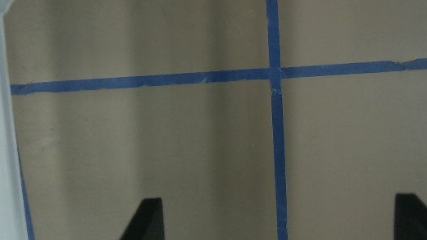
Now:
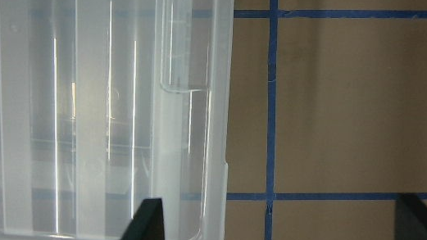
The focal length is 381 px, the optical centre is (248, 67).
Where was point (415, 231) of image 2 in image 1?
on the gripper
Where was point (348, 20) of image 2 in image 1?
[111, 91]
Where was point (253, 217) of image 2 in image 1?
out of view
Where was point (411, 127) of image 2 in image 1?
[221, 228]
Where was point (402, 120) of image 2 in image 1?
[208, 220]
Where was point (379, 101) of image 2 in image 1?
[173, 198]
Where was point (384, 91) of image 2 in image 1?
[177, 183]
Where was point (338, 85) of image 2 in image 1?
[110, 180]
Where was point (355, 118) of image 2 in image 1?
hidden
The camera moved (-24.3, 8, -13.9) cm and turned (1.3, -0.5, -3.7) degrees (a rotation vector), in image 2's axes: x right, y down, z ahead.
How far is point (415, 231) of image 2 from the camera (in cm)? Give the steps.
Match in image 1: it moves with the camera, so can't triangulate
Depth ≈ 12.7 cm
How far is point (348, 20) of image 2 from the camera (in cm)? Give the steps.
Match in image 1: (111, 91)
Lens distortion: small
Without the rotation = (111, 91) rotated by (-1.3, 0.5, 3.7) degrees = (113, 91)
Parallax in x = 113 − 348 = -235 px
Pixels from centre = 113 − 248 = -135 px
Depth = (focal length × move right − pixels from centre × move ahead) / parallax = (381 × (-24.3) − (-135) × (-13.9)) / (-235) = (-9258.3 − 1876.5) / (-235) = -11134.8 / (-235) = 47.4 cm
